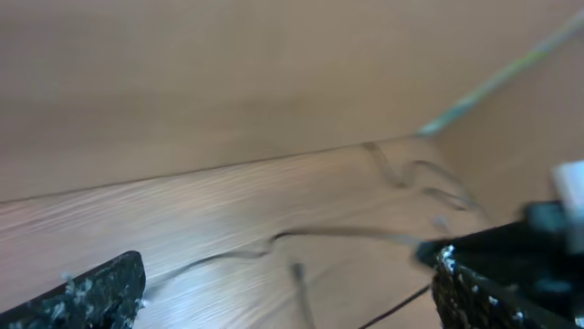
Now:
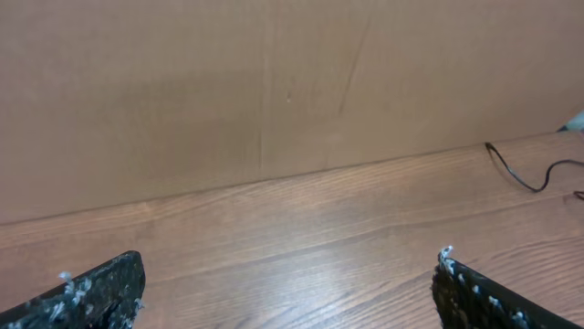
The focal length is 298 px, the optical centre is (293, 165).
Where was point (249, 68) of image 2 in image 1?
[148, 37]
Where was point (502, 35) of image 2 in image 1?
[404, 50]
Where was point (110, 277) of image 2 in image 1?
on the gripper
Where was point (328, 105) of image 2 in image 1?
[239, 96]
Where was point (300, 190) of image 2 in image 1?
[195, 190]
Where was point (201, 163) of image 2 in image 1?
[56, 158]
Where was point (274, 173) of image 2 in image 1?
[162, 169]
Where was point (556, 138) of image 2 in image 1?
[413, 142]
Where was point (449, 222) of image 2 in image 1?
[342, 218]
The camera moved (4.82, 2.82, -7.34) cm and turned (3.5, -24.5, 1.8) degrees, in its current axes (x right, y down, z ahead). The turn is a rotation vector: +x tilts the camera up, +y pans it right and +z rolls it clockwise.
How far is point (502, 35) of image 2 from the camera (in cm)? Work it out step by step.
In image 1: (404, 50)
Lens distortion: small
Without the rotation = (404, 50) rotated by (-3.5, 24.5, -1.8) degrees = (579, 32)
Disparity in x = 579 - 502 = 77 px
Pixels from centre = 579 - 293 = 286 px
Depth = (focal length × move right - pixels from centre × move ahead) / disparity = (298 × 4.82 - 286 × (-7.34)) / 77 = (1436.36 - (-2099.24)) / 77 = 3535.6 / 77 = 45.9 cm
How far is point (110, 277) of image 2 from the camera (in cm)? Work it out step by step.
In image 1: it moves with the camera, so can't triangulate
Estimated depth ≈ 7.8 cm
